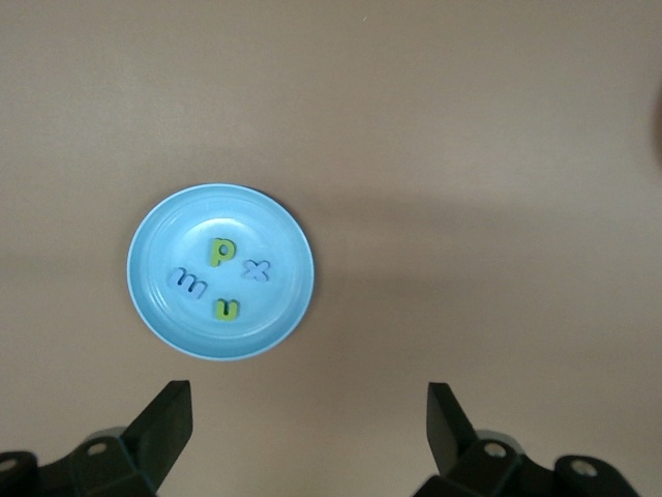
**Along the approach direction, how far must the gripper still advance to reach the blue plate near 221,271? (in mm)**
296 mm from the fingertips.

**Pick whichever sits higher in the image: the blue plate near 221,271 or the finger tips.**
The blue plate near 221,271 is higher in the image.

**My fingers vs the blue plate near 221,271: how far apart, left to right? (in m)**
0.119 m left, approximately.

